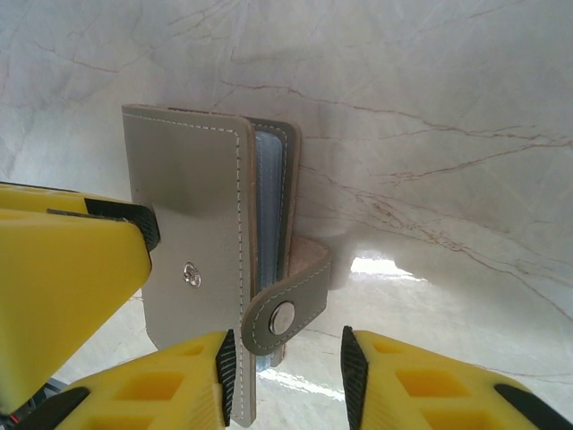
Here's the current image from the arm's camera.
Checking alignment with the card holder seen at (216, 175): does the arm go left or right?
Left

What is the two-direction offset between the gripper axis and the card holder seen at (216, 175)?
Left: 2.0 cm and up: 3.9 cm

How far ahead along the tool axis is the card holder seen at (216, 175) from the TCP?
2.5 cm

